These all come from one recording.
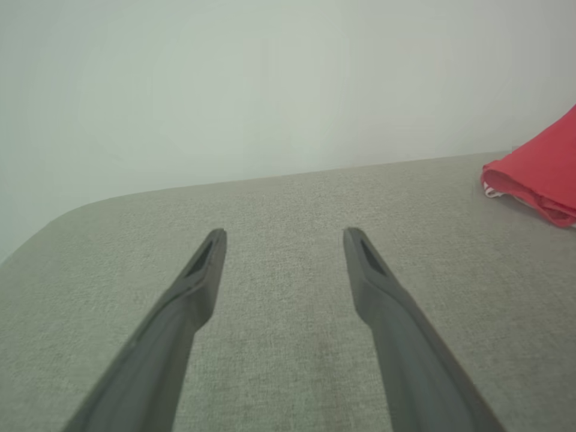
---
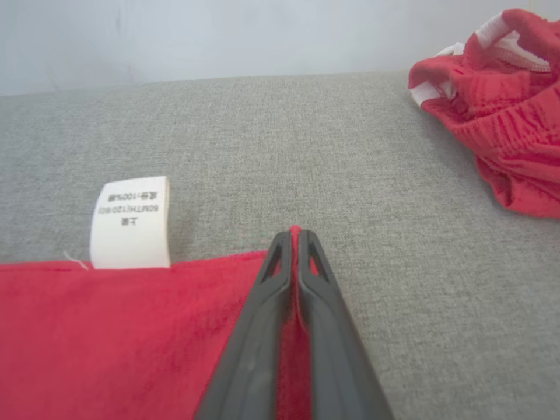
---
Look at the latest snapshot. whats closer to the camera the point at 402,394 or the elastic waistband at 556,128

Of the point at 402,394 and the elastic waistband at 556,128, the lower depth value goes to the point at 402,394.

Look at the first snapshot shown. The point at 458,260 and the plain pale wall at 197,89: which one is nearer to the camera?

The nearer to the camera, of the point at 458,260 and the plain pale wall at 197,89, is the point at 458,260.

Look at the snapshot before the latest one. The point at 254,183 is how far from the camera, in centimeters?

The camera is separated from the point at 254,183 by 40.2 cm.

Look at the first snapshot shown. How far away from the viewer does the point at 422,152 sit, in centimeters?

Relative to the camera, the point at 422,152 sits at a depth of 58.3 cm.

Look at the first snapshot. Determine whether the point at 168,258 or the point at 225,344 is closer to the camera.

From the camera's viewpoint, the closer of the point at 168,258 and the point at 225,344 is the point at 225,344.

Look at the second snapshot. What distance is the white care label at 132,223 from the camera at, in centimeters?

The depth of the white care label at 132,223 is 10.2 cm.

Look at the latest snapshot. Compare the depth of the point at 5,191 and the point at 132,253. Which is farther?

Measured from the camera, the farther of the point at 5,191 and the point at 132,253 is the point at 5,191.

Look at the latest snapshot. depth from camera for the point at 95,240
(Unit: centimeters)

The camera sees the point at 95,240 at a depth of 10.1 cm.

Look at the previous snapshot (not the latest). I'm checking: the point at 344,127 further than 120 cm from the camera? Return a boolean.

false

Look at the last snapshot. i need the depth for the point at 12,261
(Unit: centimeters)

The point at 12,261 lies at roughly 12.0 cm from the camera.

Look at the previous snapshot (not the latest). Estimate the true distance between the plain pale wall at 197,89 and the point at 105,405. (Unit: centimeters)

A straight line from the plain pale wall at 197,89 to the point at 105,405 would be 52.5 cm long.

